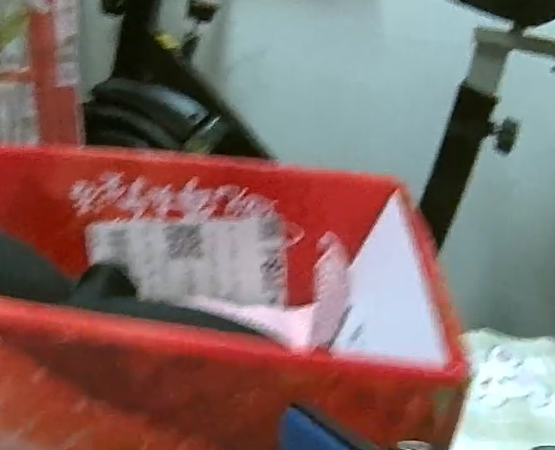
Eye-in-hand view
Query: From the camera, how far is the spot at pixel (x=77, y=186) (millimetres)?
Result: 411 millimetres
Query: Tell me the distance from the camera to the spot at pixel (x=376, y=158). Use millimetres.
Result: 1274 millimetres
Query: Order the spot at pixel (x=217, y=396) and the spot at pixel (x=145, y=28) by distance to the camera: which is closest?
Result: the spot at pixel (x=217, y=396)
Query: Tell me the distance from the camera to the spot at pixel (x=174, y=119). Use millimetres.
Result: 1085 millimetres
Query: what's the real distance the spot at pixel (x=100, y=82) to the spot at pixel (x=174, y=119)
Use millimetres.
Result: 227 millimetres
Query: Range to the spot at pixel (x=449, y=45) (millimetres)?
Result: 1168 millimetres
